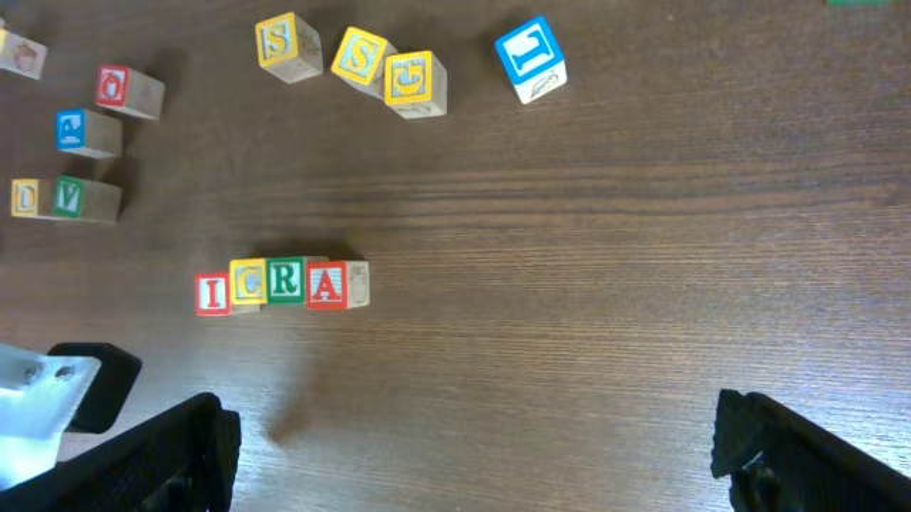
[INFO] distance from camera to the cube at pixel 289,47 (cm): 30
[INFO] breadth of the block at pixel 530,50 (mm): 30
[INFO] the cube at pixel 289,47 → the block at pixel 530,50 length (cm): 16
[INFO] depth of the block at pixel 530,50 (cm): 26
